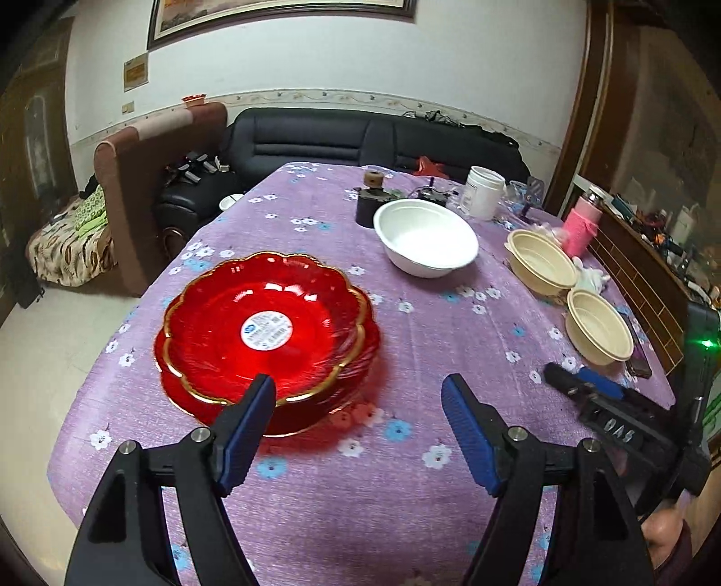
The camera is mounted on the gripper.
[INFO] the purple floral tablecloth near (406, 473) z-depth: 7 inches
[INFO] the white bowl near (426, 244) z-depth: 16 inches
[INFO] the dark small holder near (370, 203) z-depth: 17 inches
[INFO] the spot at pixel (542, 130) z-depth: 52 inches
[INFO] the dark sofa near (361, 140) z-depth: 52 inches
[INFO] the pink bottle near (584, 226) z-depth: 18 inches
